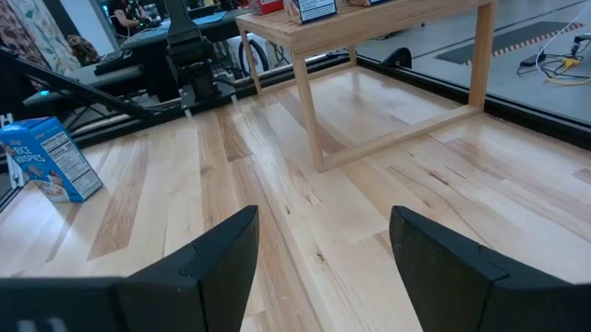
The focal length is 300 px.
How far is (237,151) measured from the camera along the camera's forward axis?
484mm

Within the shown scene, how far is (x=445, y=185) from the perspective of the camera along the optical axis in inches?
12.25

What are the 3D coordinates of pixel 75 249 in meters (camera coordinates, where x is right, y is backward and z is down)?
(-0.271, -0.366, 0.103)

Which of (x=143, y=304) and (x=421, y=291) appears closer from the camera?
(x=143, y=304)

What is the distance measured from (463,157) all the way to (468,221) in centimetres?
10.8

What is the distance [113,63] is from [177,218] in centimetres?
97.1

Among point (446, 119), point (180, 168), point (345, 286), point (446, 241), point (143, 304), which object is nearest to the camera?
point (143, 304)

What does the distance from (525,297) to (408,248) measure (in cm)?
4.0

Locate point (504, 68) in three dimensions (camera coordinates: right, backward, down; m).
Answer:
(1.873, -2.650, -0.872)

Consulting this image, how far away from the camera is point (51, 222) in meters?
0.43

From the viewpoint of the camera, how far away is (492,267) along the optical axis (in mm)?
62

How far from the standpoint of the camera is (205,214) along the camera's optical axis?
36.5cm

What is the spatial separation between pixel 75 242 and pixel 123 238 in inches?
2.91

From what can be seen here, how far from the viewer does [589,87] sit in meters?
2.10

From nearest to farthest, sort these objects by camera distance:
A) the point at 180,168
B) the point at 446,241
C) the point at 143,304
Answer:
the point at 143,304 → the point at 446,241 → the point at 180,168

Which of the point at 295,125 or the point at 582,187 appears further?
the point at 295,125

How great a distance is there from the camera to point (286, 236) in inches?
11.53

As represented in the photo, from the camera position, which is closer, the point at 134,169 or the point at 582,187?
the point at 582,187

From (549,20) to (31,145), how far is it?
4.79m

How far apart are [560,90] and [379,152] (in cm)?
256.6

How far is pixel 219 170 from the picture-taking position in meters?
0.45

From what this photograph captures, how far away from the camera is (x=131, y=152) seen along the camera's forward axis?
0.59m

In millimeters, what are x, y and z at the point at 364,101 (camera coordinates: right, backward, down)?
(127, -554, -120)
